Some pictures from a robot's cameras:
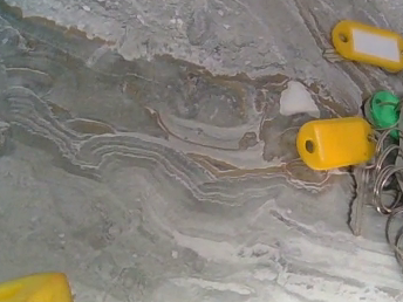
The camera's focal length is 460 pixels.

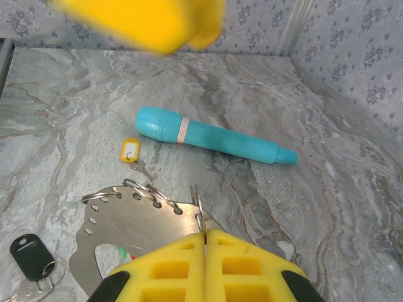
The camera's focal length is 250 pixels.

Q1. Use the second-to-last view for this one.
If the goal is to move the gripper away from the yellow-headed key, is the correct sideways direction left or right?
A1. left

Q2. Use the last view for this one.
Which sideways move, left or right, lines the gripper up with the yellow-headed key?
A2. left

